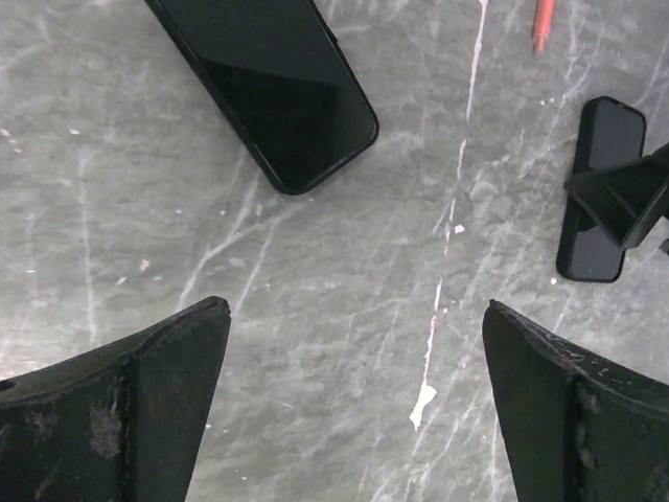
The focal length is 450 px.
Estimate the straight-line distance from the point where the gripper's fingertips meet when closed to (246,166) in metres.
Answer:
0.140

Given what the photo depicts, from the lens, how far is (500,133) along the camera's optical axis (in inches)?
12.74

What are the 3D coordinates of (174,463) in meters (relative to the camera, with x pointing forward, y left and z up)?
(0.113, 0.039, -0.052)

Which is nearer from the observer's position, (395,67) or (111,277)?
(111,277)

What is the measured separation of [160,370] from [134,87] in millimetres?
178

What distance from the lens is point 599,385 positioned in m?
0.074

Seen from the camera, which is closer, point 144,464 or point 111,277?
point 144,464

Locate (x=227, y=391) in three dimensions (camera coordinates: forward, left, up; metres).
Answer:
(0.273, 0.063, -0.084)

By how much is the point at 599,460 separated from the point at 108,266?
23.5 centimetres

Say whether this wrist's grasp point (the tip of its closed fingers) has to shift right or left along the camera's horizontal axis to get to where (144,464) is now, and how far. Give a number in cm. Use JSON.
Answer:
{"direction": "left", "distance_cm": 4.7}

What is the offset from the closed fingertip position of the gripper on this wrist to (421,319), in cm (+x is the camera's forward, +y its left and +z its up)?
(17.0, -5.6, -3.1)

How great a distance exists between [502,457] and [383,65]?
32.6 cm

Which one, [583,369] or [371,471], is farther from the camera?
[371,471]

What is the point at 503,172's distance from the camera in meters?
0.330

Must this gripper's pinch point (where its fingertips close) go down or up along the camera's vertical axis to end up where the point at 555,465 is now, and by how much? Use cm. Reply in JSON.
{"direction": "down", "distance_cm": 2.4}

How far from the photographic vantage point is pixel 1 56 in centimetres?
21.3

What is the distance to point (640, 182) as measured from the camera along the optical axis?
29.3 cm

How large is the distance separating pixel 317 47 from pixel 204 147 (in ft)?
0.275

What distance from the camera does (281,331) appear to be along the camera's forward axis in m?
0.281

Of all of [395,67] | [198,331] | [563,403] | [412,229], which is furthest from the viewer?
[412,229]

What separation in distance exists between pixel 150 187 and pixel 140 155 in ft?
0.055

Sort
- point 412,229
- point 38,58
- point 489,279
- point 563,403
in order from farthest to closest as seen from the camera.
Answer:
1. point 489,279
2. point 412,229
3. point 38,58
4. point 563,403

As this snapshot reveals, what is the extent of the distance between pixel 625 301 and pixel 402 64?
314mm

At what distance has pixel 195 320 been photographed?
12.6 cm

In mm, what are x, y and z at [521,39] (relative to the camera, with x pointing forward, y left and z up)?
(319, -137, 155)

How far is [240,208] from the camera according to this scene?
0.261 meters

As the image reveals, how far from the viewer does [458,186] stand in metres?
0.316
